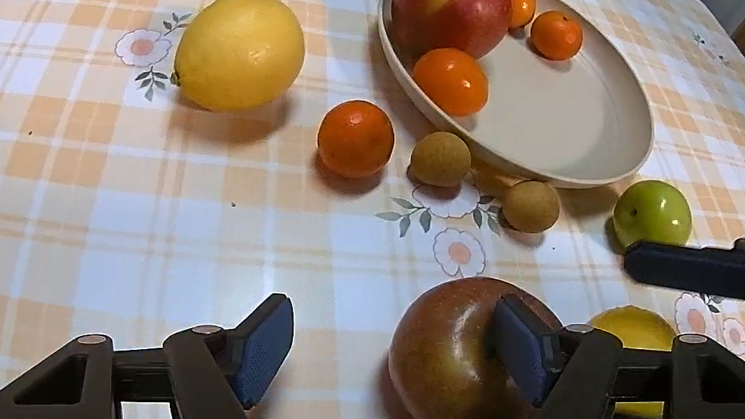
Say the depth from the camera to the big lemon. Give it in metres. Around 0.212 m.
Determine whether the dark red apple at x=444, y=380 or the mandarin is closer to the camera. The dark red apple.
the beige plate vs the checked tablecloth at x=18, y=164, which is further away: The beige plate.
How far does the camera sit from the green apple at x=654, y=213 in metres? Around 0.251 m.
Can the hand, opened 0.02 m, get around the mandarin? No.
